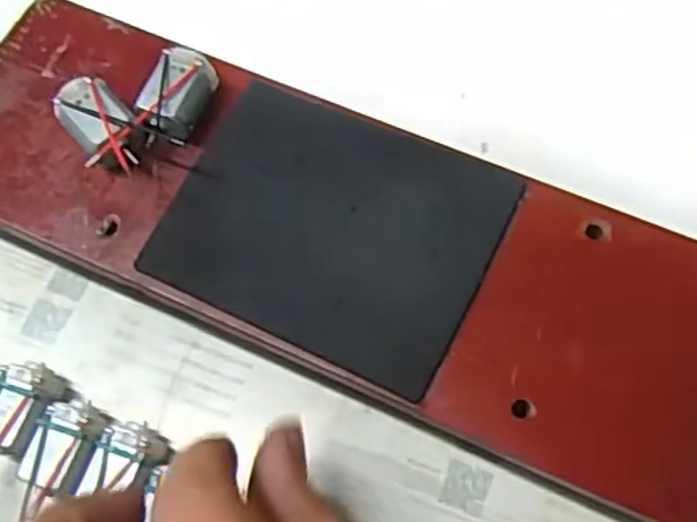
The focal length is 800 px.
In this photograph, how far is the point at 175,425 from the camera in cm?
25.9

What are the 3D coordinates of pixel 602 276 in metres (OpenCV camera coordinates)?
(0.077, 0.005, 0.237)

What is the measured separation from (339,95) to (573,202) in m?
0.146

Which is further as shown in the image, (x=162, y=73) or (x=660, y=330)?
(x=162, y=73)

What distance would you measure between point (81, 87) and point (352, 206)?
0.096 m

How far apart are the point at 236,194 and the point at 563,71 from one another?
17.3cm

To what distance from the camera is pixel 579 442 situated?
0.722ft

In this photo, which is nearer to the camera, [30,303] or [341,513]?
[341,513]

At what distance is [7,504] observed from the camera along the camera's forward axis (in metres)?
0.254

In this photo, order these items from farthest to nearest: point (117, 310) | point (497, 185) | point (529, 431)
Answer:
1. point (117, 310)
2. point (497, 185)
3. point (529, 431)

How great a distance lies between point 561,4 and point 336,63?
100mm

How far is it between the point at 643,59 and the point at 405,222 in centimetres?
16.7

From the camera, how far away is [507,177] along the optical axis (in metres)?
0.251

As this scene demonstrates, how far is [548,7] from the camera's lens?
13.28 inches

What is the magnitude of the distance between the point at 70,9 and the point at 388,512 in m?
0.207

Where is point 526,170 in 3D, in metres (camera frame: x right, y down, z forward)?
(0.084, -0.042, 0.372)

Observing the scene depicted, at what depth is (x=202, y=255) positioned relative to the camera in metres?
0.254

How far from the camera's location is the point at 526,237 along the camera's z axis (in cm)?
24.3

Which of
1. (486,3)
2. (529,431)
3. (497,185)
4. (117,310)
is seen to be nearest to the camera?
(529,431)

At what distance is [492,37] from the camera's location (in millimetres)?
345

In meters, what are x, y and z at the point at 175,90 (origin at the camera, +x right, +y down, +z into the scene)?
(-0.055, -0.055, 0.259)

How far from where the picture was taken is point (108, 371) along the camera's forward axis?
26.6 cm

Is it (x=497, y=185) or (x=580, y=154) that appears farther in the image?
(x=580, y=154)
